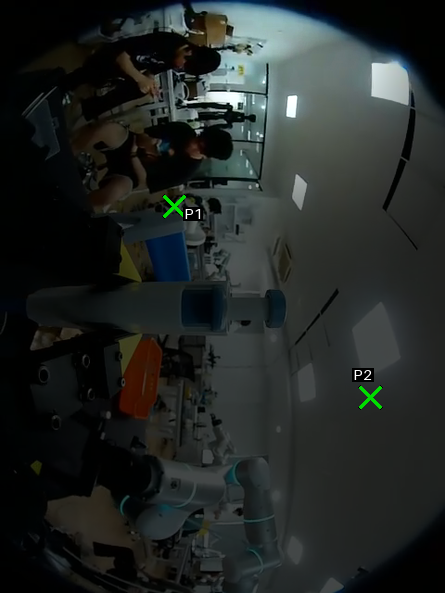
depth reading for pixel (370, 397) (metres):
1.36
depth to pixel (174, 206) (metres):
2.03
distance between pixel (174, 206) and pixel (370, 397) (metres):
3.00
